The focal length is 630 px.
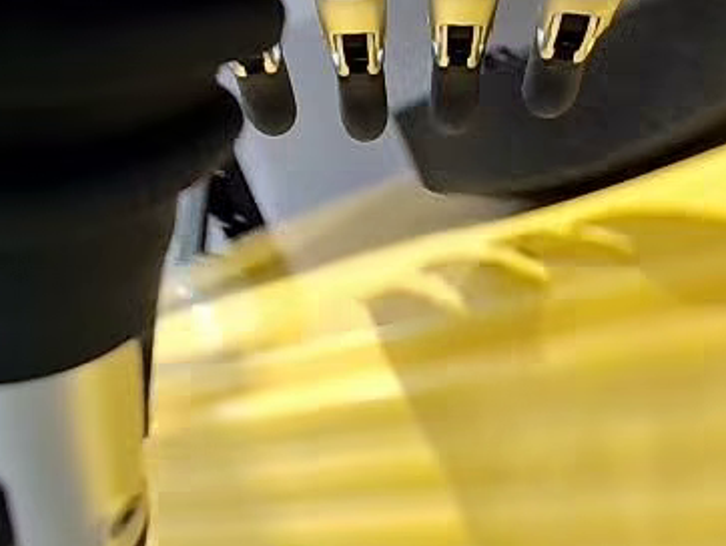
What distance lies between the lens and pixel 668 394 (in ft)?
0.30

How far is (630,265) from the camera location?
0.308ft

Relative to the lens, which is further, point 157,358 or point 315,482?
point 157,358

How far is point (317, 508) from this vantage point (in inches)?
4.96

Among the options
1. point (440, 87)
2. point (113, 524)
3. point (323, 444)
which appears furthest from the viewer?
point (440, 87)

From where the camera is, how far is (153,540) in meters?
0.15

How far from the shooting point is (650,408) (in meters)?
0.09

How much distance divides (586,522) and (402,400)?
0.115 ft

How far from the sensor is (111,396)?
75mm

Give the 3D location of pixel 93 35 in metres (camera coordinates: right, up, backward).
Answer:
(-0.020, 0.017, -0.047)

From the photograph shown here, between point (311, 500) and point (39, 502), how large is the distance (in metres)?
0.06

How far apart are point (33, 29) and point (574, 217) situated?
0.272ft

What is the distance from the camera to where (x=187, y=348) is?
225mm

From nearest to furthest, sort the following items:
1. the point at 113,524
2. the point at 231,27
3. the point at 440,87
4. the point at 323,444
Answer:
the point at 231,27, the point at 113,524, the point at 323,444, the point at 440,87

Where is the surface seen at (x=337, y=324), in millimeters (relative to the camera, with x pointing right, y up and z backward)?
(-5, -11, -137)

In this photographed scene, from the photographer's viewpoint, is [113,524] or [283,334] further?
[283,334]

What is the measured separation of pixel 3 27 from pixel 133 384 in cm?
4.5

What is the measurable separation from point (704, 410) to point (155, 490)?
112 mm

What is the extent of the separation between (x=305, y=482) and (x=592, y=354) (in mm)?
61

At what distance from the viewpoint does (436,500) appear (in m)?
0.11

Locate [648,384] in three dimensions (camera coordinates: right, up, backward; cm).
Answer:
(4.2, -1.6, -9.1)

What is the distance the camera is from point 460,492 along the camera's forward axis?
0.11 m

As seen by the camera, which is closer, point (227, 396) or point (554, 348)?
point (554, 348)
